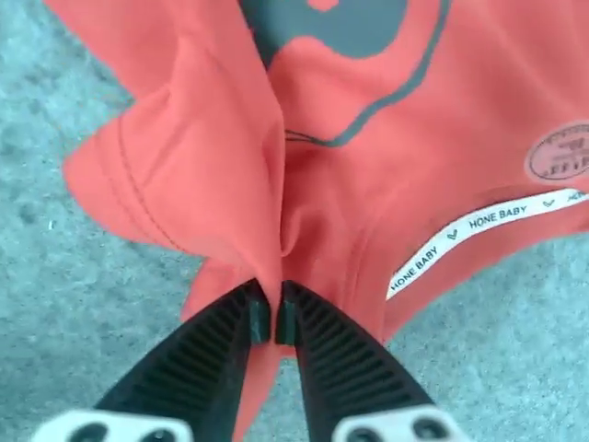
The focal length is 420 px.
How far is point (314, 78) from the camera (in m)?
0.149
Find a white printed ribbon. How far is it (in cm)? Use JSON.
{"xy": [460, 236], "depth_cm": 17.7}
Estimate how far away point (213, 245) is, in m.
0.138
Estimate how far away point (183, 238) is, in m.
0.140
